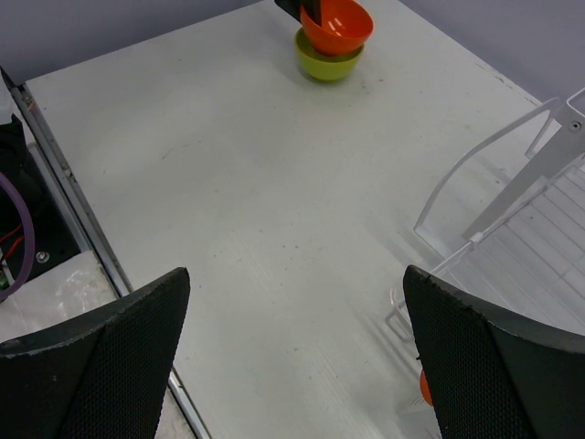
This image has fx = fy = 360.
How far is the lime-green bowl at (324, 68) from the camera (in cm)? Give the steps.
Real span ≈ 9.2 cm
Edge pixels: (296, 50), (353, 66)
Span in the image = √((353 - 296)² + (66 - 50)²) = 59 px
Distance = focal length · real span / span in the image = 360 · 9.2 / 59 = 56.1 cm
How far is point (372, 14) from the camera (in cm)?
71.3
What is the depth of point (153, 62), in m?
0.606
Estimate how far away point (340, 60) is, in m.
0.555
